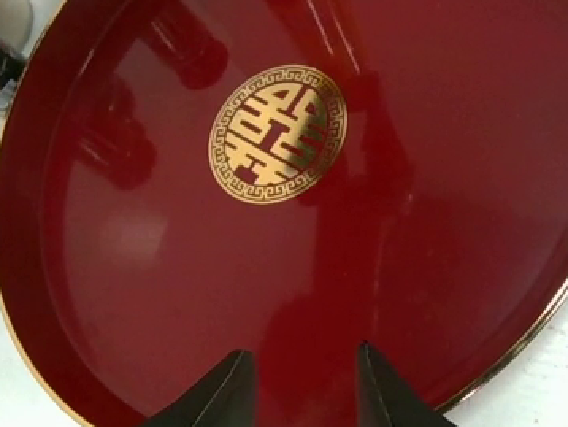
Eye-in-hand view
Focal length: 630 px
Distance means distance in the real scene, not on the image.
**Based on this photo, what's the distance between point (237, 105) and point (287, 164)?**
~0.046 meters

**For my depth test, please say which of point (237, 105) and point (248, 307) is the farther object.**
point (237, 105)

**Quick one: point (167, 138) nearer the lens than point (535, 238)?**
no

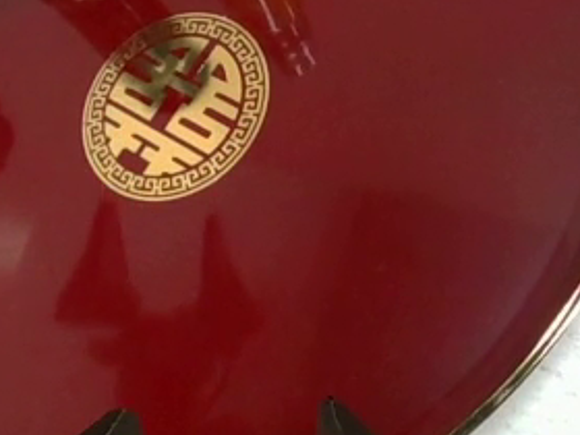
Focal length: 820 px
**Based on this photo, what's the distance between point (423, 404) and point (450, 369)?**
~0.012 meters

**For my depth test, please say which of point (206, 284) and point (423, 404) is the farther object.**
point (206, 284)

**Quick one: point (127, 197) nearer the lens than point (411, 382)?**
no

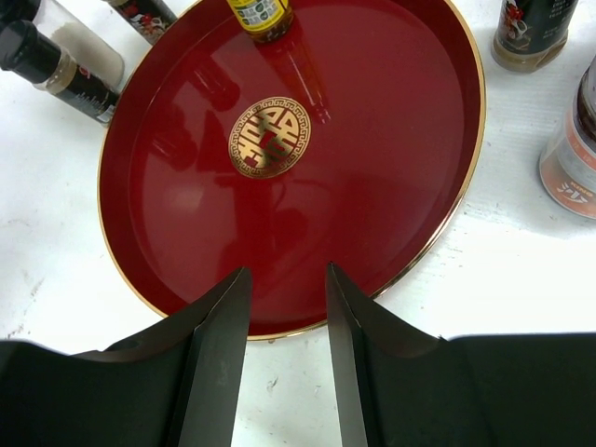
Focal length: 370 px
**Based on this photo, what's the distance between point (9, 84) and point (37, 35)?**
~0.257 meters

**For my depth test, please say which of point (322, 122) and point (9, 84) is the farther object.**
point (9, 84)

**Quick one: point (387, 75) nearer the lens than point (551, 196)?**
no

